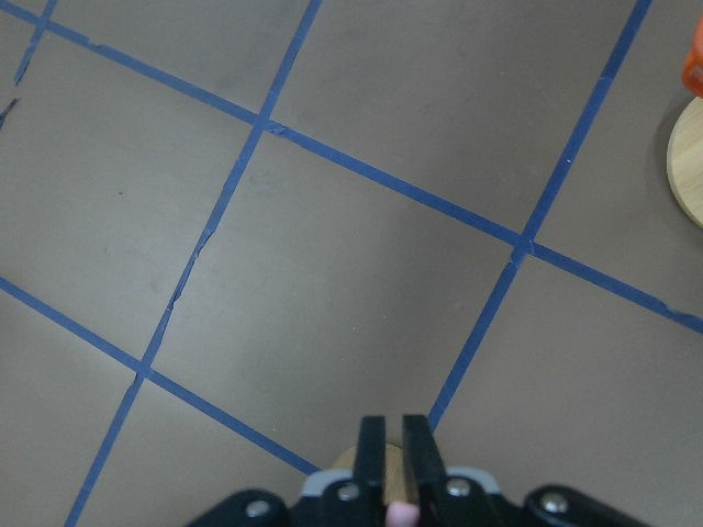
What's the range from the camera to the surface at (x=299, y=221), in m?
Roughly 0.427 m.

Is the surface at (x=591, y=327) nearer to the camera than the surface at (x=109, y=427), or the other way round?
The surface at (x=591, y=327).

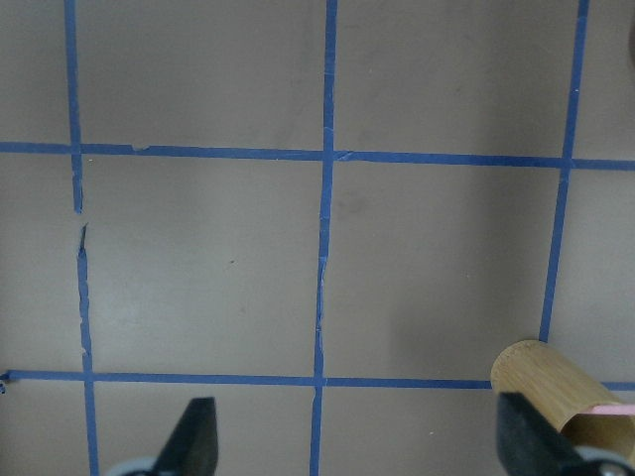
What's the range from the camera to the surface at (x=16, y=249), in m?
Roughly 0.466 m.

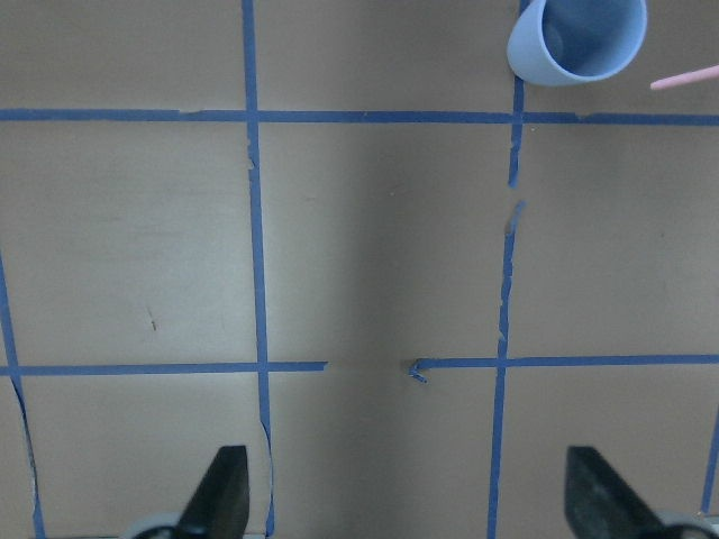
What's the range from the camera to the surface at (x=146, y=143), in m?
Roughly 0.467 m.

